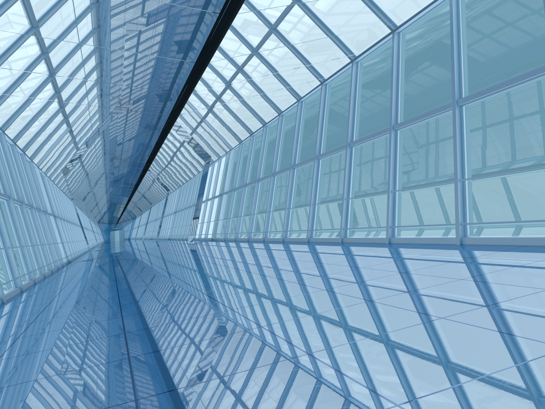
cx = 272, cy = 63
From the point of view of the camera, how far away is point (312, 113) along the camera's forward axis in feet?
127

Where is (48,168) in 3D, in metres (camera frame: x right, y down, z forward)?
(-10.72, 5.00, 21.58)

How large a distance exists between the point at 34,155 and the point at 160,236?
24.6m

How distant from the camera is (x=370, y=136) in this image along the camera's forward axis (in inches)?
413

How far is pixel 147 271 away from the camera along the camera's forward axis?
33.4 feet

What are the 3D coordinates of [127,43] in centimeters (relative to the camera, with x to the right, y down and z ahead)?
(-238, -33, 739)

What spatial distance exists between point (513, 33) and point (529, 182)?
17338mm

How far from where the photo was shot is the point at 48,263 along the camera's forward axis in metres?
15.2

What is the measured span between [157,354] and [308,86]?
1086 centimetres

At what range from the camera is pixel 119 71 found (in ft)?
28.2

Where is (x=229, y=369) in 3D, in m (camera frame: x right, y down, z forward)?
(-0.25, 1.81, 2.68)

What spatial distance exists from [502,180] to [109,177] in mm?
39958

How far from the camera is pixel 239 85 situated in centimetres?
1063

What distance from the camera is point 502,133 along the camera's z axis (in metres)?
48.7

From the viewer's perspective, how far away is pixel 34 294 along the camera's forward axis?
8.75 meters

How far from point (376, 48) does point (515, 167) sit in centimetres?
4441

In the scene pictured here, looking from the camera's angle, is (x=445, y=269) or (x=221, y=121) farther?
(x=221, y=121)

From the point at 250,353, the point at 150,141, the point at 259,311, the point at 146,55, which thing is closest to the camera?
the point at 250,353

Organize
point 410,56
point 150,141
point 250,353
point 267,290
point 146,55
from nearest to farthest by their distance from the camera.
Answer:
point 250,353, point 267,290, point 146,55, point 150,141, point 410,56

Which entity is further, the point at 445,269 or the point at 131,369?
the point at 445,269

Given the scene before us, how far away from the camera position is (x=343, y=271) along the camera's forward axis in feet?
19.5

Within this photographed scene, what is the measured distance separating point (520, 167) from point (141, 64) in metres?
50.0
